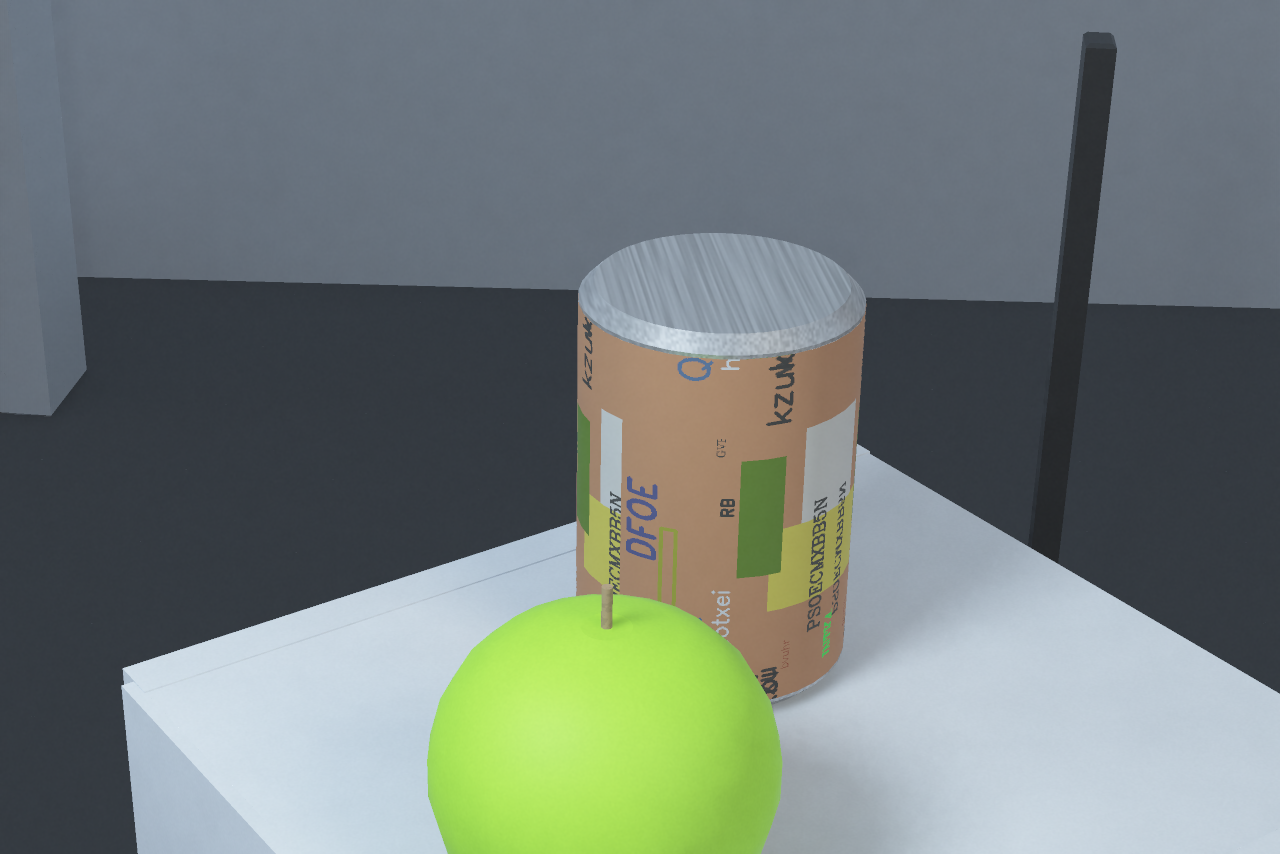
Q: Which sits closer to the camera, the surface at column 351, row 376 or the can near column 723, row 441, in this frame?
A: the can near column 723, row 441
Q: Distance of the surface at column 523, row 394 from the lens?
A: 11.7 ft
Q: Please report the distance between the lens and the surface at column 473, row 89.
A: 12.4 ft
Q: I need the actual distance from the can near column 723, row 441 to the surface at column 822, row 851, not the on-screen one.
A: 0.3 ft
